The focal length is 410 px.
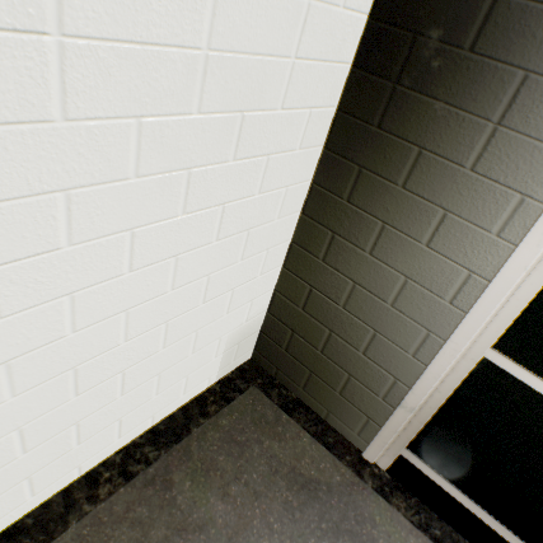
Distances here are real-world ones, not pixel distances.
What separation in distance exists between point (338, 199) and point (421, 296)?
573 mm

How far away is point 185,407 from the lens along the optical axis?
2.21 m

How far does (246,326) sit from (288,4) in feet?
5.07

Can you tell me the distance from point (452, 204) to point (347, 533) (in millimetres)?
1577

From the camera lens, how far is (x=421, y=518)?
2059mm

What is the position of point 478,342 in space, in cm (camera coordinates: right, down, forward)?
(94, 33, 186)

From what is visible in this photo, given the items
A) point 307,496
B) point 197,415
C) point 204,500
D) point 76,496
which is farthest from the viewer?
point 197,415

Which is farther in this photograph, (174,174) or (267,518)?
(267,518)

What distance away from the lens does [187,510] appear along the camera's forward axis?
1786 millimetres

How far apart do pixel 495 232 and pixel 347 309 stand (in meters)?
0.76

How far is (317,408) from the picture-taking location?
2.41 meters

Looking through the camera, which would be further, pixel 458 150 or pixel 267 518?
pixel 267 518

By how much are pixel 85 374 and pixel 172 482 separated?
2.60 ft

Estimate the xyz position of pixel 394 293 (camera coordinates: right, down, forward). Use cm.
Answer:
(56, 10, 187)

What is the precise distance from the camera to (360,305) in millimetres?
2001

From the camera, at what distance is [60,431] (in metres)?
1.50

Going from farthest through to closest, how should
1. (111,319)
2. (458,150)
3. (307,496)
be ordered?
(307,496)
(458,150)
(111,319)

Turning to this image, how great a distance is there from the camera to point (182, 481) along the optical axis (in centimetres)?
189

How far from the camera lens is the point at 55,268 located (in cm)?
109

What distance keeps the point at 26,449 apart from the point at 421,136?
186cm

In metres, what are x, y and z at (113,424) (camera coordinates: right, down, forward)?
(-0.71, 0.69, 1.77)

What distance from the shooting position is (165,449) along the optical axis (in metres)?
1.99

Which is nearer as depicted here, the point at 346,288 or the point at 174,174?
the point at 174,174
